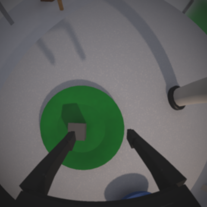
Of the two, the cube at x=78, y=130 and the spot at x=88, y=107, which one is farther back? The spot at x=88, y=107
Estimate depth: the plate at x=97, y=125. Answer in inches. 11.2 in
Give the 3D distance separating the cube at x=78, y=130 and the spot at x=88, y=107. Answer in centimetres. 7.8 cm
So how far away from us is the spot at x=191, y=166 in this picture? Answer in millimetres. 282 mm
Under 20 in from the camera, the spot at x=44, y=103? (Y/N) Y
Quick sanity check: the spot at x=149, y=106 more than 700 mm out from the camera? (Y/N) N
